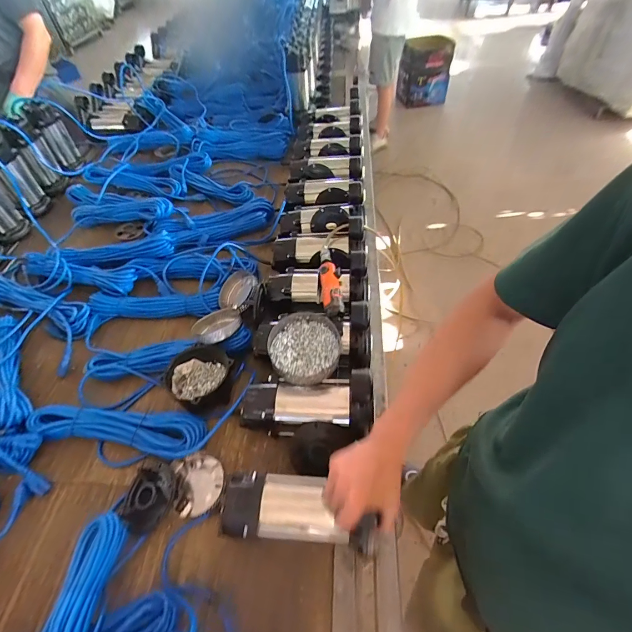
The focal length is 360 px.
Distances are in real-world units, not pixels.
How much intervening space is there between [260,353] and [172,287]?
1.229ft

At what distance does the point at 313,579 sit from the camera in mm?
560

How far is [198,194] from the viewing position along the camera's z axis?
49.13 inches

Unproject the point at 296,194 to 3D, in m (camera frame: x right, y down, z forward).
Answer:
(-0.058, -0.369, 1.099)

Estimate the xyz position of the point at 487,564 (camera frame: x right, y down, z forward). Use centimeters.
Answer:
(19.0, 27.4, 39.8)

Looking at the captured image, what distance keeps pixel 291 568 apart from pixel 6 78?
2205 millimetres

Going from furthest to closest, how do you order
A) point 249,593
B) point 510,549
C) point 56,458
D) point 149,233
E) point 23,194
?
point 23,194 > point 149,233 > point 56,458 > point 249,593 > point 510,549

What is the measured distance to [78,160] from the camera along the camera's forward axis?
4.631 ft

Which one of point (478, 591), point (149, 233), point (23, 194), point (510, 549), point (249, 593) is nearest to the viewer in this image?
point (510, 549)

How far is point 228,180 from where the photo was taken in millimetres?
1347

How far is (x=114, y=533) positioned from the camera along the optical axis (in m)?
0.559

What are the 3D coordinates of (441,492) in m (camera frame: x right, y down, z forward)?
(0.206, 0.290, 0.592)

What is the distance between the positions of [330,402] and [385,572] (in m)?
0.270

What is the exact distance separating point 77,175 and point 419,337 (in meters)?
1.641

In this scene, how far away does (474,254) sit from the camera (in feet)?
7.730

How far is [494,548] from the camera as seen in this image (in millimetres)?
385

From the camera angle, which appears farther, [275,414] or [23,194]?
[23,194]

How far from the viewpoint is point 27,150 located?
118.6 cm

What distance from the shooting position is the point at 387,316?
2.034 metres

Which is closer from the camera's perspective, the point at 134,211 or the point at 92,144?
the point at 134,211

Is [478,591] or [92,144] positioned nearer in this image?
[478,591]

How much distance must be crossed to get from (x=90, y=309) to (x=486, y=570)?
3.078 ft

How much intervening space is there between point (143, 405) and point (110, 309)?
280 millimetres
